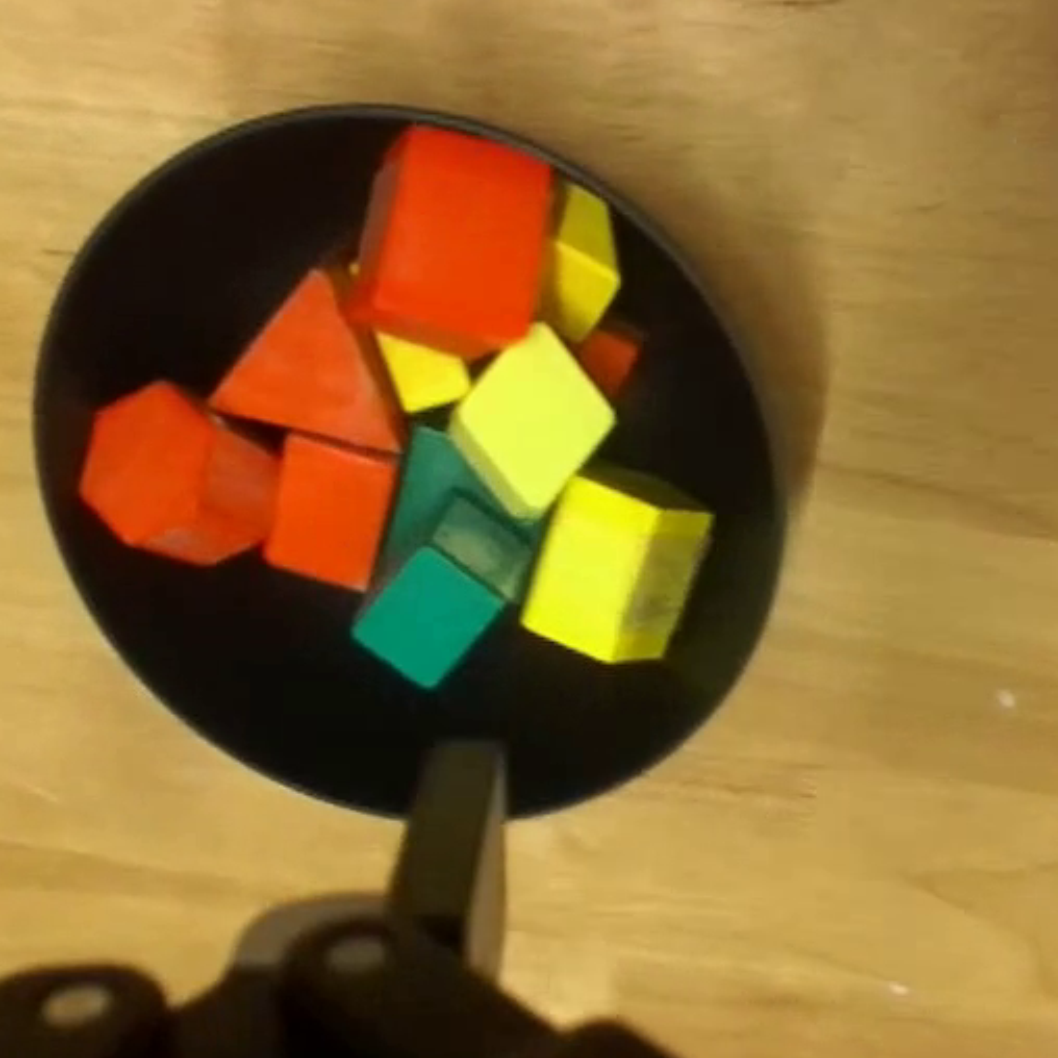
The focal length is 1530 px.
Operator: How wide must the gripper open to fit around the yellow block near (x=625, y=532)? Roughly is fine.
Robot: 4 cm
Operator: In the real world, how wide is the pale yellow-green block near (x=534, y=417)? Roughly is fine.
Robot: 3 cm
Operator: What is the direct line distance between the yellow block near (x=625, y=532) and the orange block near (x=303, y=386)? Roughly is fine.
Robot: 8 cm
